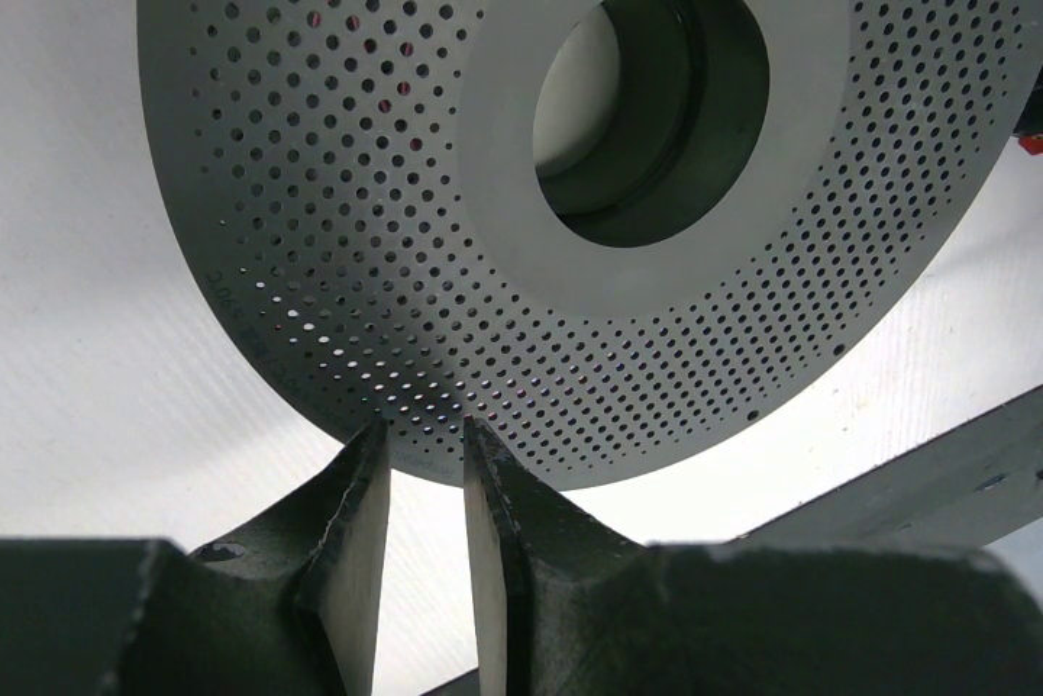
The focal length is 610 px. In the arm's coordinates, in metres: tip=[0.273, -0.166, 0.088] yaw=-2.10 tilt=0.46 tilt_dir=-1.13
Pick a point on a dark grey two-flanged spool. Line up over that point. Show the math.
Dark grey two-flanged spool: at (413, 300)
Where the gripper would land: (421, 417)
Offset right in the image ≈ -0.002 m
Offset up in the image ≈ 0.033 m
Image right, in the arm's axes = (cos(yaw), sin(yaw)) = (cos(-2.10), sin(-2.10)) = (-0.505, -0.863)
Image up, in the arm's axes = (-sin(yaw), cos(yaw)) = (0.863, -0.505)
Move = offset right * image right + offset up * image up = -0.002 * (-0.505, -0.863) + 0.033 * (0.863, -0.505) = (0.029, -0.015) m
Target = tip + move = (0.273, -0.166) + (0.029, -0.015) = (0.302, -0.181) m
Distance to move = sqrt(0.029^2 + (-0.015)^2) = 0.033 m
Lined up already (within 0.02 m)? 0.033 >= 0.02, so no
